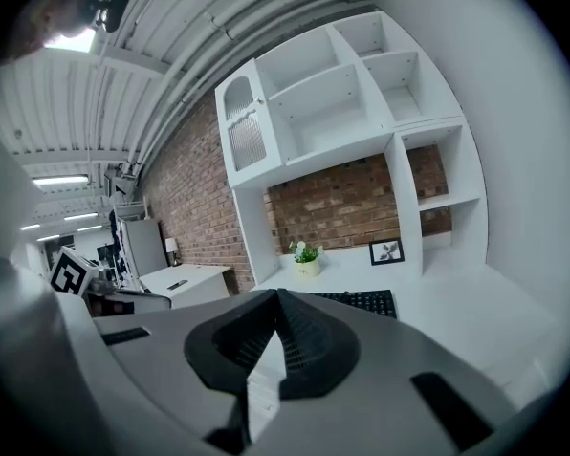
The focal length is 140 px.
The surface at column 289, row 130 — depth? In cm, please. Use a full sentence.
Measured from the camera, the surface at column 289, row 130 is 64.2 centimetres away.
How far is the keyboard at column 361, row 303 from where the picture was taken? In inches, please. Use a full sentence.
In this image, the depth of the keyboard at column 361, row 303 is roughly 14.1 inches.
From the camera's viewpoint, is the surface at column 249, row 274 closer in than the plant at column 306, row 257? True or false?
false
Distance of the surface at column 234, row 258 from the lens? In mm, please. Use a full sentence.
The camera sees the surface at column 234, row 258 at a depth of 1185 millimetres.
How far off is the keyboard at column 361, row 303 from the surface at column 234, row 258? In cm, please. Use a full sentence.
The distance separating the surface at column 234, row 258 and the keyboard at column 361, row 303 is roughly 104.9 centimetres.
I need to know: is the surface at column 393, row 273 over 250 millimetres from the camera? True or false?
true
